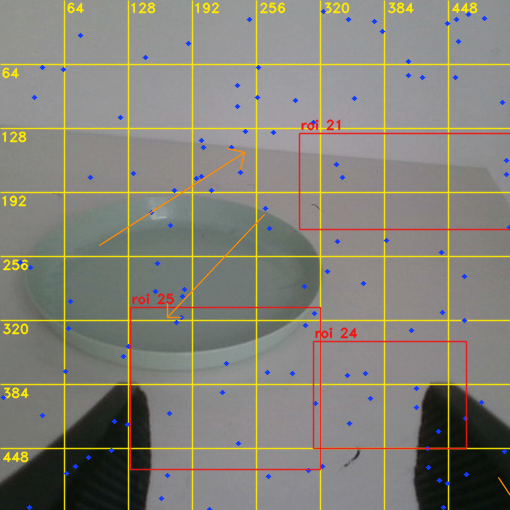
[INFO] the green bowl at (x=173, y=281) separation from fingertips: 30 centimeters
